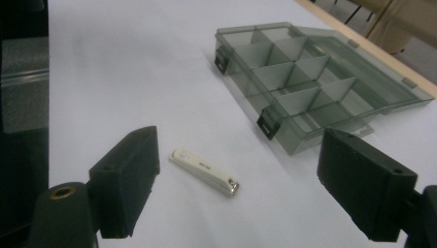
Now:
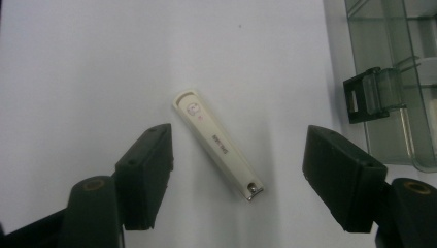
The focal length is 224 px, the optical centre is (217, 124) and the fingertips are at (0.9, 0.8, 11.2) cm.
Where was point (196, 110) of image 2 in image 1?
[184, 154]
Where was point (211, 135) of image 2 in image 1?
[198, 163]
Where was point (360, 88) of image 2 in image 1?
[264, 120]
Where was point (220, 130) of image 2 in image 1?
[202, 160]
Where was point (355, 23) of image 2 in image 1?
[250, 98]
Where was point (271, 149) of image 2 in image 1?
[234, 165]
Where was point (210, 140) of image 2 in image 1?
[198, 165]
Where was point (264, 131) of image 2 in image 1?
[226, 158]
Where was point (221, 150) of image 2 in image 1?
[206, 168]
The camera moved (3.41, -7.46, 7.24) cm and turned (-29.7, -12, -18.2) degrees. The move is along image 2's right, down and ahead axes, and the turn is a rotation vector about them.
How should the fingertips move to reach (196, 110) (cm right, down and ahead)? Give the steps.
In image 1: (184, 154)
Lens distortion: small
With the camera's turn undone = (184, 154) rotated by (29.7, 12, 18.2) degrees = (242, 30)
Parallax in y = 30 - 110 = -80 px
Pixels from centre = 30 - 124 = -94 px
Depth = (focal length * move down - pixels from centre * move ahead) / parallax = (224 * (-7.46) - (-94) * 7.24) / (-80) = (-1671.04 - (-680.56)) / (-80) = -990.48 / (-80) = 12.4 cm
Right of the camera = (x - centre x) * depth / focal length = (196 - 217) * 12.4 / 224 = -1.2 cm
Down from the camera = (y - centre y) * depth / focal length = (110 - 124) * 12.4 / 224 = -0.8 cm
Offset = (right, down, depth) - fingertips = (-1.2, -0.8, 12.4) - (0.9, 0.8, 11.2) = (-2.1, -1.6, 1.2) cm
Is that point where the fingertips would close? no
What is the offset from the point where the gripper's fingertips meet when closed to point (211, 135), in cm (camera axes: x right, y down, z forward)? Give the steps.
In image 1: (198, 163)
Lens distortion: small
With the camera's turn undone = (198, 163) rotated by (29.7, 12, 18.2) degrees = (253, 44)
Parallax in y = 44 - 135 = -91 px
Pixels from centre = 44 - 124 = -80 px
Depth = (focal length * move down - pixels from centre * move ahead) / parallax = (224 * (-7.46) - (-80) * 7.24) / (-91) = (-1671.04 - (-579.2)) / (-91) = -1091.84 / (-91) = 12.0 cm
Right of the camera = (x - centre x) * depth / focal length = (211 - 217) * 12.0 / 224 = -0.3 cm
Down from the camera = (y - centre y) * depth / focal length = (135 - 124) * 12.0 / 224 = 0.6 cm
Offset = (right, down, depth) - fingertips = (-0.3, 0.6, 12.0) - (0.9, 0.8, 11.2) = (-1.2, -0.2, 0.8) cm
Is that point where the fingertips would close? maybe
